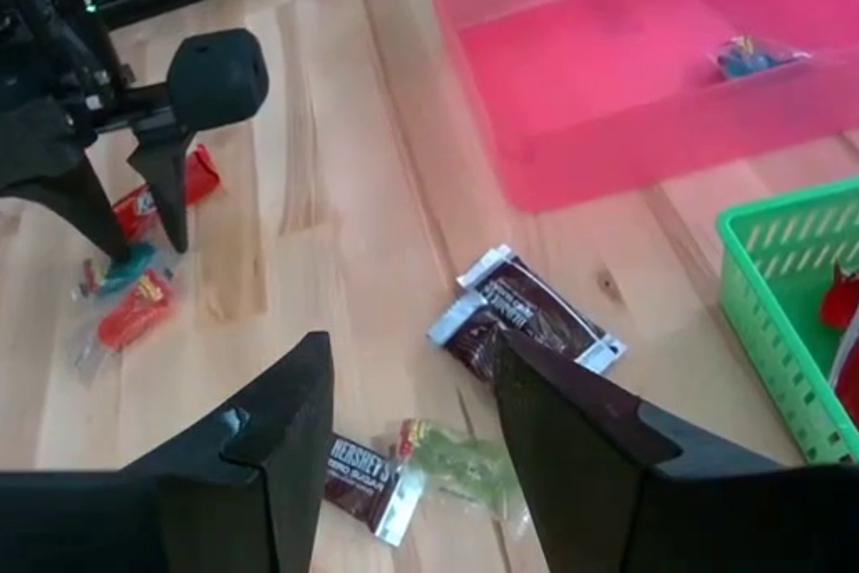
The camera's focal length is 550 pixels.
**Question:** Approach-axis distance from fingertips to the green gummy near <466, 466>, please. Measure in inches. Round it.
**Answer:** Approx. 4 inches.

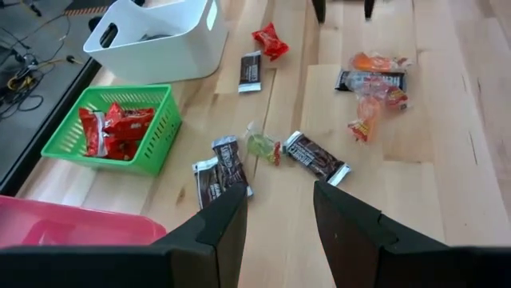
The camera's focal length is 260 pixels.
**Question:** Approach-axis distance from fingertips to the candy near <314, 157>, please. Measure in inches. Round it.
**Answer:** Approx. 6 inches.

